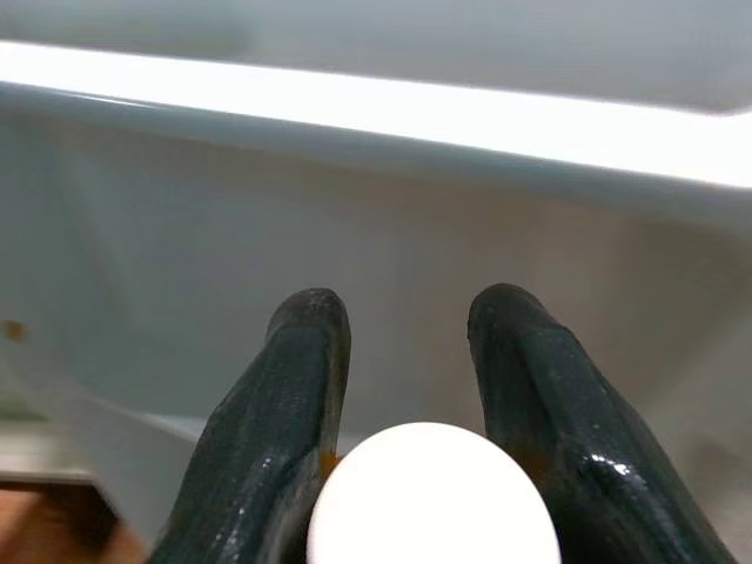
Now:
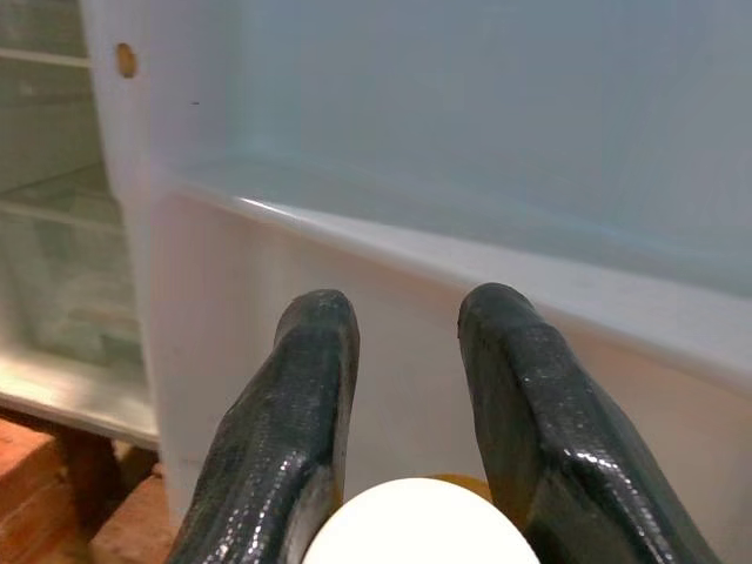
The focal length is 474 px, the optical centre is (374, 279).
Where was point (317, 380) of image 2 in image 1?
on the gripper
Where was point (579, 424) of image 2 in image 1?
on the gripper
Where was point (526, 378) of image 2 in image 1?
on the gripper
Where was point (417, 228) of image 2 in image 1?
hidden
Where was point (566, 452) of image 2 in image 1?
on the gripper
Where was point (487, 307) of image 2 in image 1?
on the gripper
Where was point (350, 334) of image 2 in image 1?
on the gripper
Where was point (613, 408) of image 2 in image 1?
on the gripper
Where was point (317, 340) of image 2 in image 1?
on the gripper
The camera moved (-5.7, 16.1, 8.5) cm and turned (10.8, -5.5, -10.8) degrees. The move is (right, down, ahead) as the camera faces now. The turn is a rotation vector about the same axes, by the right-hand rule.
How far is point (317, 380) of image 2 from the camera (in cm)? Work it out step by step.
Same point in image 1: it moves with the camera, so can't triangulate
Estimated depth ≈ 6.5 cm
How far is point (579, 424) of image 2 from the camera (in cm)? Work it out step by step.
Same point in image 1: it moves with the camera, so can't triangulate
Estimated depth ≈ 5.8 cm
